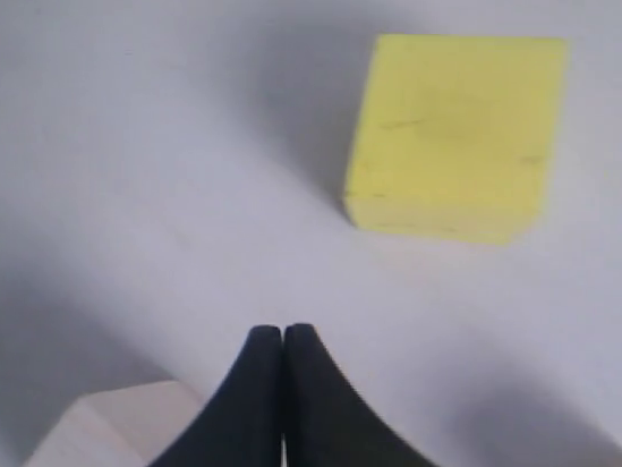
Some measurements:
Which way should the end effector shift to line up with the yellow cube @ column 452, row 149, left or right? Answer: Right
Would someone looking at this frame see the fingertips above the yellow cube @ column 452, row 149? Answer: No
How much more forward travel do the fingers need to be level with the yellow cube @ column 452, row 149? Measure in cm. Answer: 7.1 cm
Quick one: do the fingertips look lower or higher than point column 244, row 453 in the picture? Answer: Higher
